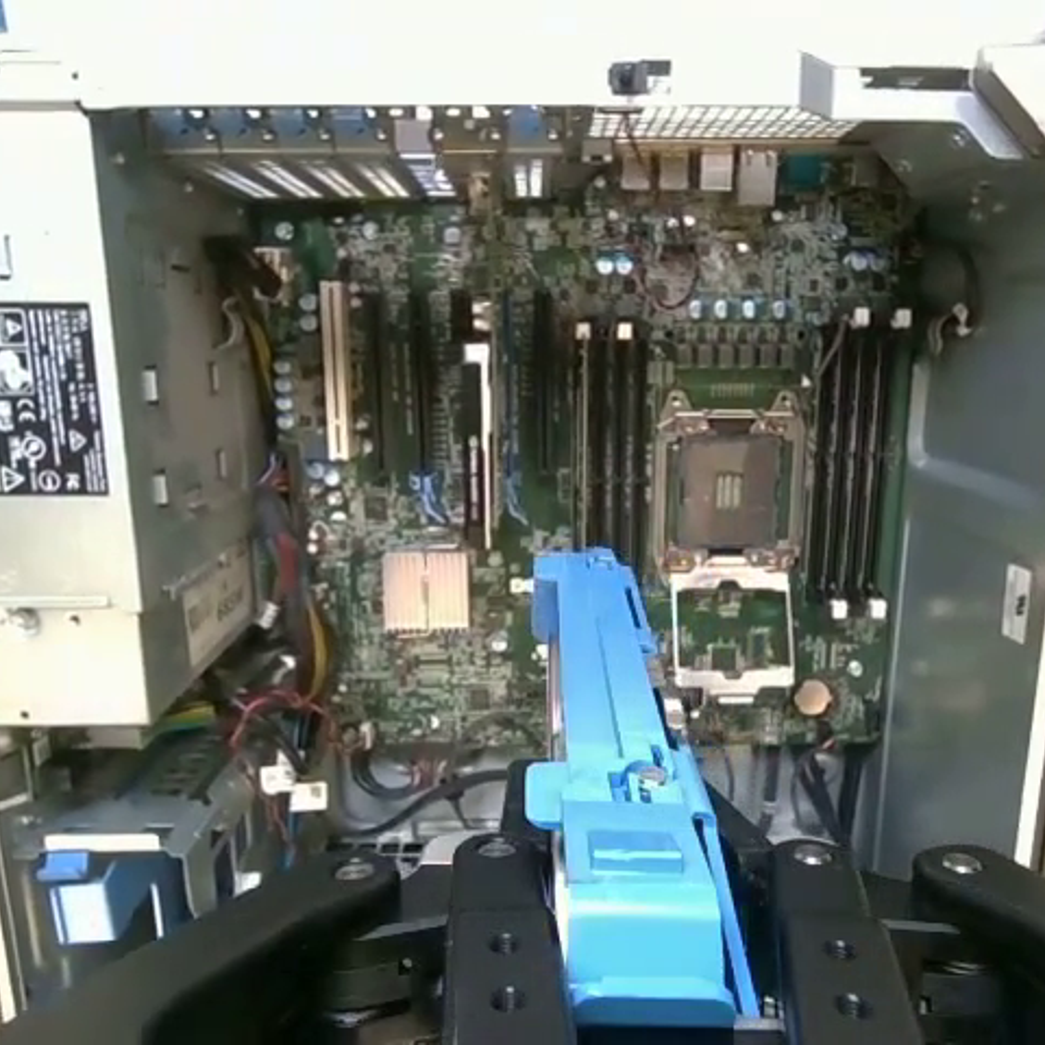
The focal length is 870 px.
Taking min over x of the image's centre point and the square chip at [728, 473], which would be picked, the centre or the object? the centre
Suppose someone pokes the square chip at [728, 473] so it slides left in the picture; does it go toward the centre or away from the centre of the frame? toward the centre
